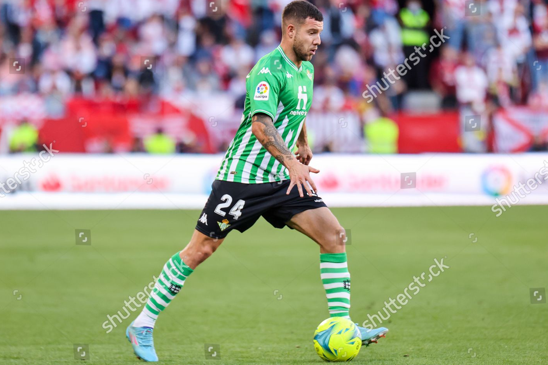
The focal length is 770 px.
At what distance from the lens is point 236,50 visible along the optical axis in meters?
18.9

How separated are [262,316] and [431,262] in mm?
3217

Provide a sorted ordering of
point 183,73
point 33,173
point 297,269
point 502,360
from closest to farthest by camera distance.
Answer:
point 502,360 < point 297,269 < point 33,173 < point 183,73

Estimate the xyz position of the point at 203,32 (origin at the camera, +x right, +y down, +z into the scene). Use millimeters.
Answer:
(-1759, -3715, 19163)

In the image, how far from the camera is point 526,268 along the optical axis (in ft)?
29.4

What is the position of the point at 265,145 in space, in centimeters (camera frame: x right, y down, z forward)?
(-5, -24, 493)

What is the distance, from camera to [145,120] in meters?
16.5

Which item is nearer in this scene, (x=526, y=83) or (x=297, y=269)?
(x=297, y=269)

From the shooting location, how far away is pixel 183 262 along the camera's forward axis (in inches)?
212

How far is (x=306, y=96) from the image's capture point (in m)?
5.37

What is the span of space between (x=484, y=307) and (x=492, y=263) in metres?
2.42

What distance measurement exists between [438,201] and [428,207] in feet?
0.86

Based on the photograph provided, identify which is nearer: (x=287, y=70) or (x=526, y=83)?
(x=287, y=70)

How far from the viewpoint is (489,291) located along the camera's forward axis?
7.84m

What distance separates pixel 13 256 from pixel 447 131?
9.93 metres

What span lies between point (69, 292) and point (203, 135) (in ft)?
28.6

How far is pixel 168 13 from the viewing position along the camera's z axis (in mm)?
19696

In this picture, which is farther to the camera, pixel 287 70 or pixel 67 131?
pixel 67 131

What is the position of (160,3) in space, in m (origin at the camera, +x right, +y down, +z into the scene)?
(-2.91, -4.58, 19.77)

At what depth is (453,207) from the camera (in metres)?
14.7

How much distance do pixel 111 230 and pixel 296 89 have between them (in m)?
7.70

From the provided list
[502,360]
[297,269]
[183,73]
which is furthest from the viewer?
[183,73]

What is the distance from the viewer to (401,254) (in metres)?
10.1
